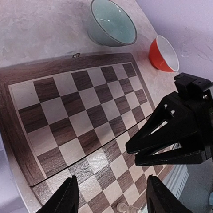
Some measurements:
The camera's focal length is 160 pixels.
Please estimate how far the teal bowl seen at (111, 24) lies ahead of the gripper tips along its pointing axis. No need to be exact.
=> Looks like 12 inches.
